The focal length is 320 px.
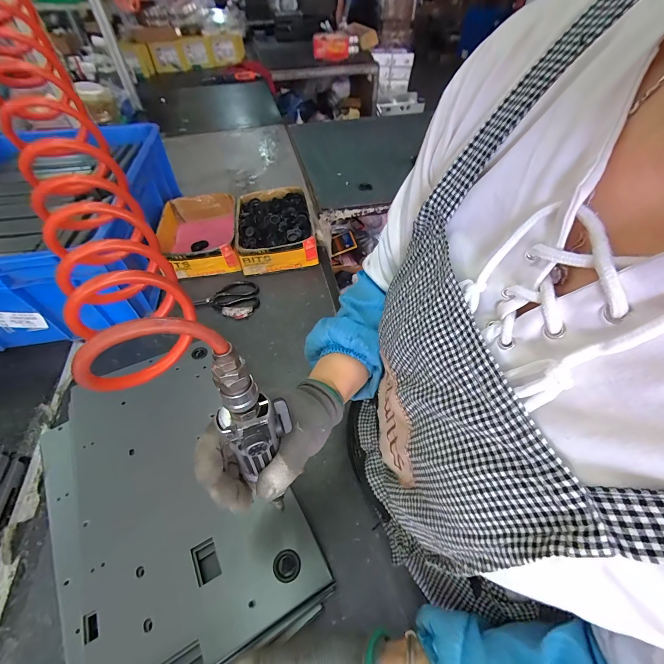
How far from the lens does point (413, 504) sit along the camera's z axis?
242 millimetres

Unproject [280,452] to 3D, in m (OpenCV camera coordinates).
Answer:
(-0.042, 0.097, 0.260)

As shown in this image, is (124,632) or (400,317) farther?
(124,632)

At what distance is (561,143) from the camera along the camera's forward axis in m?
0.156

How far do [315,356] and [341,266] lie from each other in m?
0.962

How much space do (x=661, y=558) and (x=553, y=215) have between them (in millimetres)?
144

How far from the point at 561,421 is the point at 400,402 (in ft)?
0.376

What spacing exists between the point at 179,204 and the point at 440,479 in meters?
0.953

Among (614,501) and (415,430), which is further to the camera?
(415,430)

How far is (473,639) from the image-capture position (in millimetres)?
245

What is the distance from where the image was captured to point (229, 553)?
15.18 inches

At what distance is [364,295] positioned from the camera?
1.237ft

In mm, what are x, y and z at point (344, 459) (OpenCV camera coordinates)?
(18, 182, 460)

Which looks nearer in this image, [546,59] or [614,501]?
[614,501]

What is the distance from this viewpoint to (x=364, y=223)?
145.2 centimetres

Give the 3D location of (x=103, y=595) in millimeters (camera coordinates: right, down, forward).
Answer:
(-244, 281, 345)

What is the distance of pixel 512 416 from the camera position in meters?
0.163

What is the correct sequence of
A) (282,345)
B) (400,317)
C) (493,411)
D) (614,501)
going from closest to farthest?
(614,501), (493,411), (400,317), (282,345)

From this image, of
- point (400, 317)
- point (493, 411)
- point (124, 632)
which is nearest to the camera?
point (493, 411)

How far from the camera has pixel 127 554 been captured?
372 mm

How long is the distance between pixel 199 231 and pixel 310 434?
84.7 cm

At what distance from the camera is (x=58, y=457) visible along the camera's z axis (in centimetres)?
48.7

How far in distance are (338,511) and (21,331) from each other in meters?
0.694
